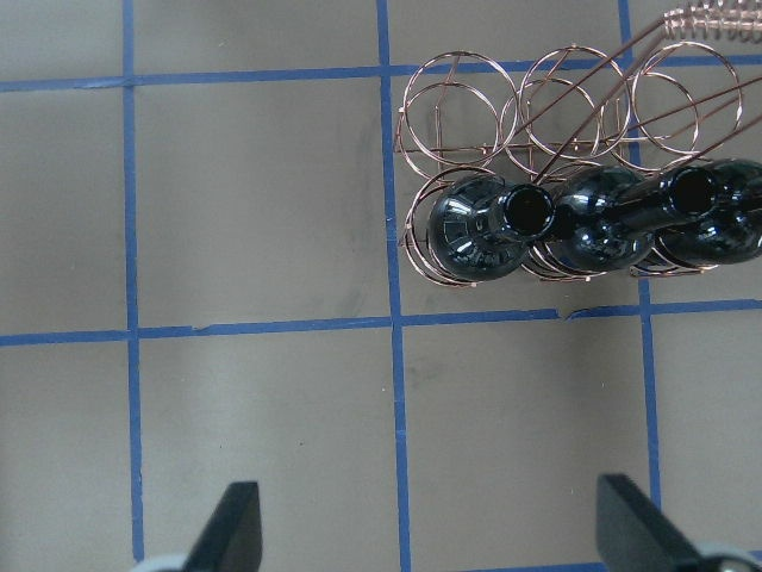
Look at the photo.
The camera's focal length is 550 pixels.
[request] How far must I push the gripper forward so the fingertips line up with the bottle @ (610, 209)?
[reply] Estimated 0.186 m.
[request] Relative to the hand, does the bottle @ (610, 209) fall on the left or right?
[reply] It's right for the bottle @ (610, 209).
